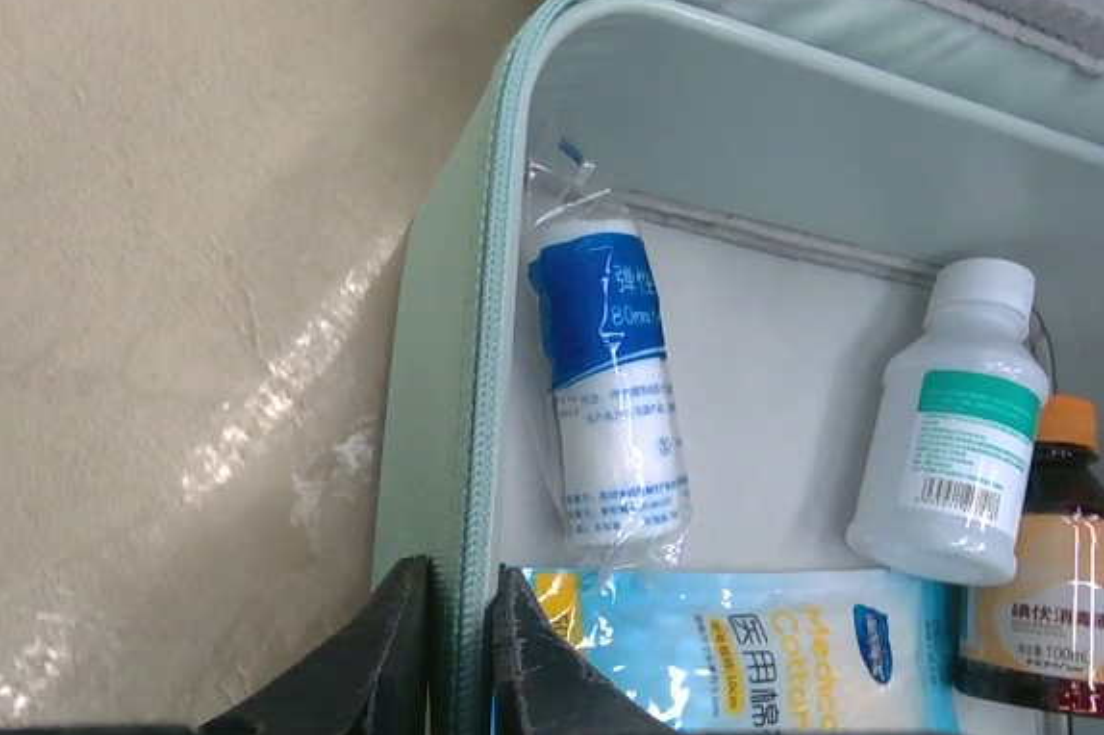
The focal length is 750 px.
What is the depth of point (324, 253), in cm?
20.4
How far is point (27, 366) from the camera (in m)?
0.177
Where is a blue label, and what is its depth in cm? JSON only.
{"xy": [595, 285], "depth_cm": 19.0}
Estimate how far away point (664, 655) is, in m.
0.201
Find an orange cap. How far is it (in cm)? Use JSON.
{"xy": [1070, 416], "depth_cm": 23.7}
